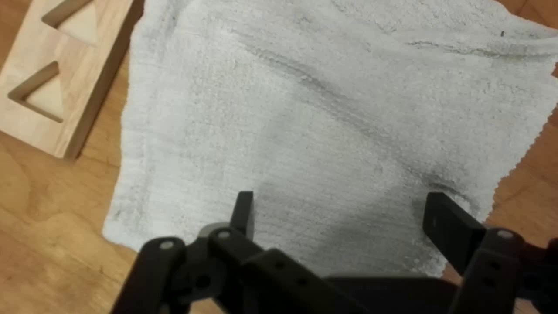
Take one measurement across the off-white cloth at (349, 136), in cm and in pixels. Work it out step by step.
True size ≈ 22.6 cm
Edges: (122, 134), (534, 138)
Size in pixels = √((534 - 122)² + (138 - 134)²) = 412 px
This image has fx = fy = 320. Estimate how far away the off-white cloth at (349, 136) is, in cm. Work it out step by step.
Distance from the camera = focal length · true size / size in pixels = 320 · 22.6 / 412 = 17.6 cm
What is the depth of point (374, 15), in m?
0.180
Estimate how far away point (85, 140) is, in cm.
19.7
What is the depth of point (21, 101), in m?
0.192
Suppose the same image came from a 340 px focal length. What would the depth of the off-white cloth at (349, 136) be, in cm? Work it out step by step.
Distance from the camera = focal length · true size / size in pixels = 340 · 22.6 / 412 = 18.7 cm
